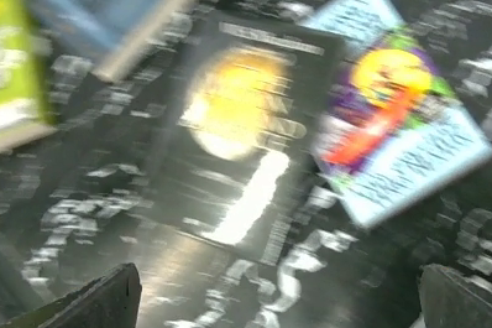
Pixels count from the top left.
Swinging the camera left or right would put the pale blue book seen at 359,15 farther from the centre of view. Which is it?
[A] left [B] right
A
To keep the pale blue book seen at 359,15 from colliding with the black gold-disc book seen at 251,97, which sideways direction in the image should it not be moved, left or right?
[A] left [B] right
A
